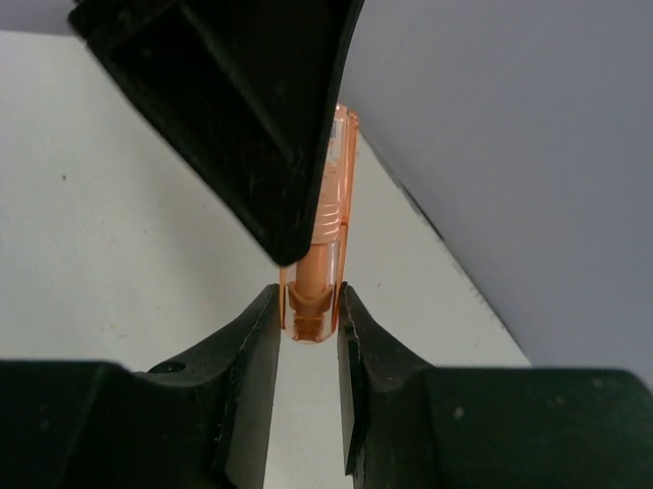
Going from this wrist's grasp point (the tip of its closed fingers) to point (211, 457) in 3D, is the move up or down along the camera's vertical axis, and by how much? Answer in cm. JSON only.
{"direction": "down", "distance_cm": 1.7}

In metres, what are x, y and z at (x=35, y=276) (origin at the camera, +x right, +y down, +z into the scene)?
(-0.276, 0.025, 0.374)

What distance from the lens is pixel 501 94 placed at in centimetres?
58.3

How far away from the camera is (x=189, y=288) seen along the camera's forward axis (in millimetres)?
438

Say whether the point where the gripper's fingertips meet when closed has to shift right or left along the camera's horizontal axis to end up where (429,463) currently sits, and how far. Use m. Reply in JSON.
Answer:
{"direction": "right", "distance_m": 0.016}

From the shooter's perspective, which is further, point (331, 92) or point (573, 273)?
point (573, 273)

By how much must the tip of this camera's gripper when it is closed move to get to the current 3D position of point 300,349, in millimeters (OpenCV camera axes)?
(-24, 97, 308)

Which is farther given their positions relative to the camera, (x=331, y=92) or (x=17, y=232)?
(x=17, y=232)

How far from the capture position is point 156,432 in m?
0.045

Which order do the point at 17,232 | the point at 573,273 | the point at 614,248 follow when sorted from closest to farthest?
the point at 17,232
the point at 614,248
the point at 573,273

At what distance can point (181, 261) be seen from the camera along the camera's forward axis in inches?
17.74

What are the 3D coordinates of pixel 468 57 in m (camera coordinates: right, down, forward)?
(0.217, -0.295, 0.605)

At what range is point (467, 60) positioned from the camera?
1.994 feet

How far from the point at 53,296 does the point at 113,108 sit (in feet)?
0.915

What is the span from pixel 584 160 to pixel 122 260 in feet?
1.910

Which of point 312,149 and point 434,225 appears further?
point 434,225

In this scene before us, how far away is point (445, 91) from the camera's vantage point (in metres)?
0.648

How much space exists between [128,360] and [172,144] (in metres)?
0.334

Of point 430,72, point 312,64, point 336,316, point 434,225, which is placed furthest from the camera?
point 434,225

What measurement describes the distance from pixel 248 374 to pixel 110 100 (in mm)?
572

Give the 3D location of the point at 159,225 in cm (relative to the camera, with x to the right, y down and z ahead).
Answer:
(-19.4, -2.9, 46.2)

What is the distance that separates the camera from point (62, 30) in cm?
57.9

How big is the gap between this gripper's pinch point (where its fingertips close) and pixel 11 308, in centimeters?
34.4

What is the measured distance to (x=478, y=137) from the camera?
24.69 inches

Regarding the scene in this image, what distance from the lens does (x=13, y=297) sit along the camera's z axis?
358mm

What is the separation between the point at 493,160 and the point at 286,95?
585 mm

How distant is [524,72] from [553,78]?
0.133ft
